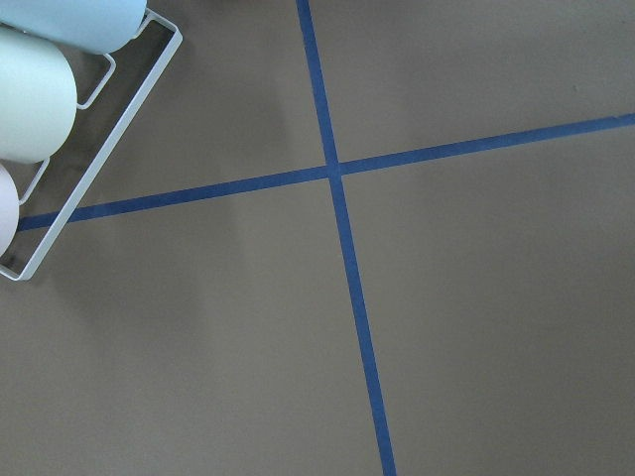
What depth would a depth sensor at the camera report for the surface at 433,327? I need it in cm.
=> 36.1 centimeters
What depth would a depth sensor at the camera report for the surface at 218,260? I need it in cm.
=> 35.8 centimeters
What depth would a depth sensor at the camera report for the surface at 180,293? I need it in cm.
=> 35.6 centimeters
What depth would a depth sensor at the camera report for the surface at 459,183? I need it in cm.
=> 36.8 centimeters
